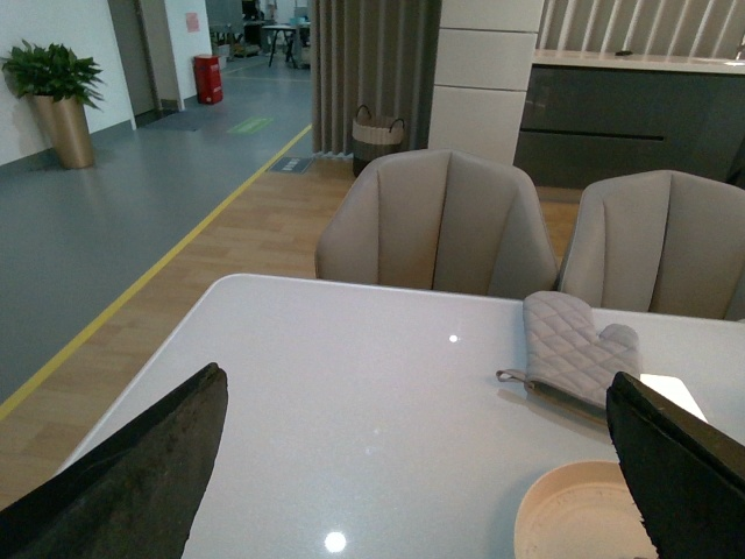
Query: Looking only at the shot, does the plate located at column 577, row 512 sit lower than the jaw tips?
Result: yes
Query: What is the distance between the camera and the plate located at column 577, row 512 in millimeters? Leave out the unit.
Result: 431
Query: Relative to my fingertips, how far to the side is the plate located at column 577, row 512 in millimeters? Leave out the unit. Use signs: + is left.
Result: -184
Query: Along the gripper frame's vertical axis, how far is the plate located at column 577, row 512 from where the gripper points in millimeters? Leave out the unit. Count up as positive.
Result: -330
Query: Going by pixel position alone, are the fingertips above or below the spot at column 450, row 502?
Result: above
